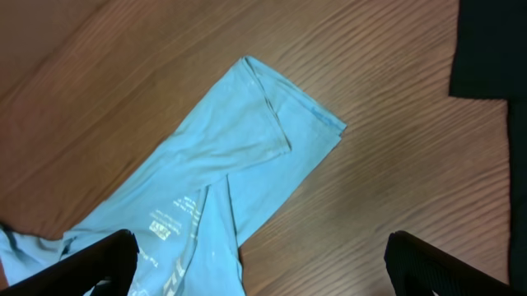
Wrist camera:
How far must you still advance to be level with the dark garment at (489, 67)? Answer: Around 27.0 cm
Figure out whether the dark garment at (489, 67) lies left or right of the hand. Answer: Right
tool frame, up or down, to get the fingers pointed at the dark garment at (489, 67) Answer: Up
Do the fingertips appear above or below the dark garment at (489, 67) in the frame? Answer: Below
